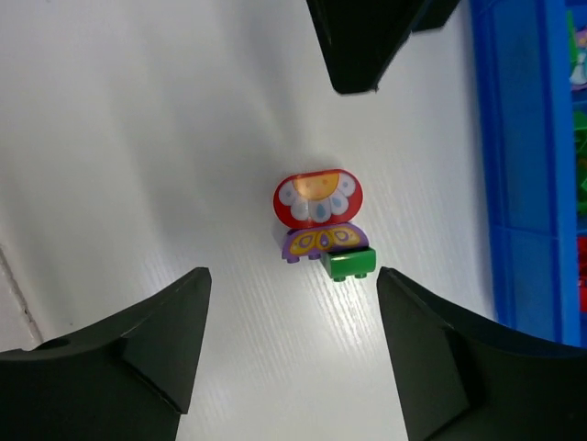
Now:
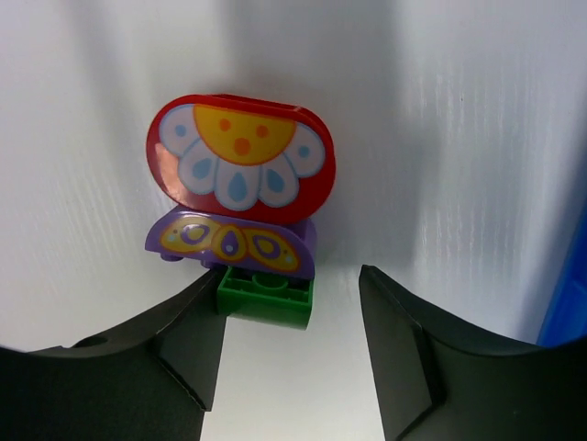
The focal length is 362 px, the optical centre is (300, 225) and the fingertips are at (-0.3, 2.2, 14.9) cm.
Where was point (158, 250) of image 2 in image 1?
[288, 254]
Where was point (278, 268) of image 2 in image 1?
[349, 245]
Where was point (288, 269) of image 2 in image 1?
[355, 243]
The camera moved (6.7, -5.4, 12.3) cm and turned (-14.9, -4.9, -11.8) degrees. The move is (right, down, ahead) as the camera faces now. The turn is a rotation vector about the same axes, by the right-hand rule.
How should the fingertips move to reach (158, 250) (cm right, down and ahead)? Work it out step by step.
In image 1: (288, 254)
Lens distortion: small
Corrected for the turn = (288, 254) rotated by (14.9, 4.9, 11.8) degrees = (323, 160)
Disparity in x = 323 - 158 = 165 px
Pixels from centre = 323 - 300 = 23 px
Depth = (focal length × move right - pixels from centre × move ahead) / disparity = (362 × 6.7 - 23 × 12.3) / 165 = (2425.4 - 282.9) / 165 = 2142.5 / 165 = 13.0 cm
Right of the camera = (x - centre x) × depth / focal length = (158 - 300) × 13.0 / 362 = -5.1 cm
Down from the camera = (y - centre y) × depth / focal length = (250 - 225) × 13.0 / 362 = 0.9 cm
Offset = (right, down, depth) - fingertips = (-5.1, 0.9, 13.0) - (-0.3, 2.2, 14.9) = (-4.8, -1.3, -1.9) cm
Between the fingers? no
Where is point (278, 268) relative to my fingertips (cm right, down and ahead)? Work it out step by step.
In image 1: (349, 245)
Lens distortion: small
Corrected for the turn = (349, 245) rotated by (14.9, 4.9, 11.8) degrees = (387, 163)
Disparity in x = 387 - 278 = 109 px
Pixels from centre = 387 - 300 = 87 px
Depth = (focal length × move right - pixels from centre × move ahead) / disparity = (362 × 6.7 - 87 × 12.3) / 109 = (2425.4 - 1070.1) / 109 = 1355.3 / 109 = 12.4 cm
Right of the camera = (x - centre x) × depth / focal length = (278 - 300) × 12.4 / 362 = -0.8 cm
Down from the camera = (y - centre y) × depth / focal length = (268 - 225) × 12.4 / 362 = 1.5 cm
Offset = (right, down, depth) - fingertips = (-0.8, 1.5, 12.4) - (-0.3, 2.2, 14.9) = (-0.5, -0.7, -2.5) cm
Between the fingers? no
